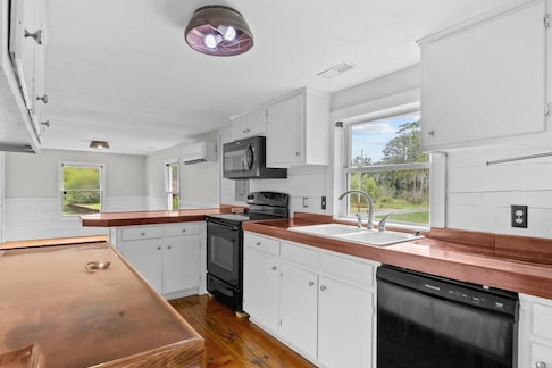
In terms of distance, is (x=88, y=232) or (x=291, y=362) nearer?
(x=291, y=362)

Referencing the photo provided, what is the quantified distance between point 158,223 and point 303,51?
7.80 feet

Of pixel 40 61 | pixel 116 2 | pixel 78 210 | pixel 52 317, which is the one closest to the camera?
pixel 52 317

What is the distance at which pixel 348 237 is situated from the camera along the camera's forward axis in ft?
6.85

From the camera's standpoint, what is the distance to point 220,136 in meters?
4.92

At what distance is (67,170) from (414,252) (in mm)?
8278

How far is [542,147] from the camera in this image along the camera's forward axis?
1.71m

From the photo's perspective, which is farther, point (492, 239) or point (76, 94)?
point (76, 94)

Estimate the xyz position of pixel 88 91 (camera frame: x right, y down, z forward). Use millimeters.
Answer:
(-1795, -877, 3059)

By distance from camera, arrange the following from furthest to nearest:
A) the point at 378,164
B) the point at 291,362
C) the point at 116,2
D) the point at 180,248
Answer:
the point at 180,248
the point at 378,164
the point at 291,362
the point at 116,2

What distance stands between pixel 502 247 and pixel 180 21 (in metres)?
2.24

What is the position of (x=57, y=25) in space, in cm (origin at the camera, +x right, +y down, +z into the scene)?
(-123, -88, 181)

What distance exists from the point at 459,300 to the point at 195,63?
2.24 metres

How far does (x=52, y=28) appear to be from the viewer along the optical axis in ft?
6.06

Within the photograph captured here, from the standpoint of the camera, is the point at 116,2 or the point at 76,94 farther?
the point at 76,94

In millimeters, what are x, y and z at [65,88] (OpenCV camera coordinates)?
(-1941, -877, 2952)

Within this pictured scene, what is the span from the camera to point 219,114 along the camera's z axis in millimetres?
3932

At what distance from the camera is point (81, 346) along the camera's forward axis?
614 mm

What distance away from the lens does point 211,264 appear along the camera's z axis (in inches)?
140

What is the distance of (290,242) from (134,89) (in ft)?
6.67

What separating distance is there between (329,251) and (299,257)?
1.12 feet

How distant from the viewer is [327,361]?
208cm

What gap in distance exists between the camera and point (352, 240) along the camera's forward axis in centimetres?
197
